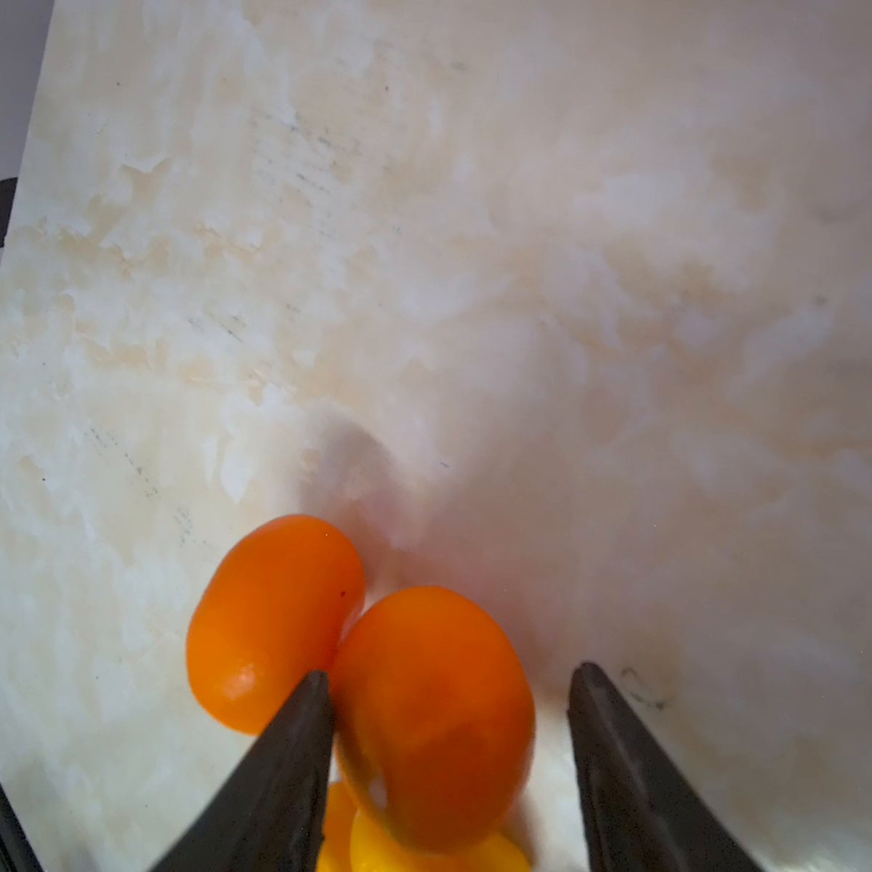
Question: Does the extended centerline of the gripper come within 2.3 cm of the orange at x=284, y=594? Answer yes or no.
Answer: No

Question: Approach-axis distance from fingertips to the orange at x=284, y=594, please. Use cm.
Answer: 0.9 cm

